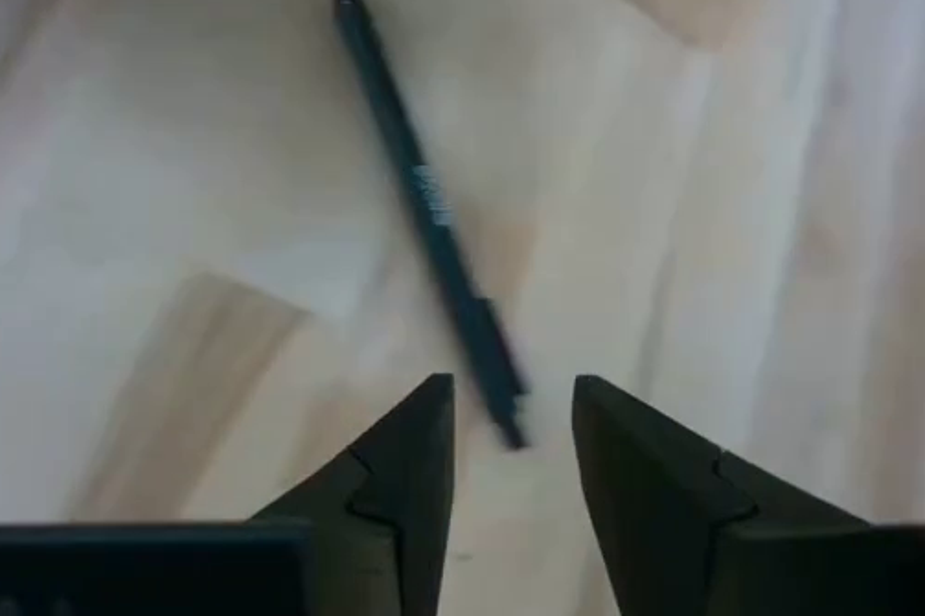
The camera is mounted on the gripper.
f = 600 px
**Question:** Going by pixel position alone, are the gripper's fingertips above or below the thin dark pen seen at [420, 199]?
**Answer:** Below

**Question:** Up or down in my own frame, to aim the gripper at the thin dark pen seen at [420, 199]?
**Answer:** Up

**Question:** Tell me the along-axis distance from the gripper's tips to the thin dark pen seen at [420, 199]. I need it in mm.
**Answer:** 72 mm

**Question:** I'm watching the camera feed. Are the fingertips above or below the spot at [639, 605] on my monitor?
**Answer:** Above

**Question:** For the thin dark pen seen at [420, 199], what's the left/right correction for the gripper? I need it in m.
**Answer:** Left 0.022 m

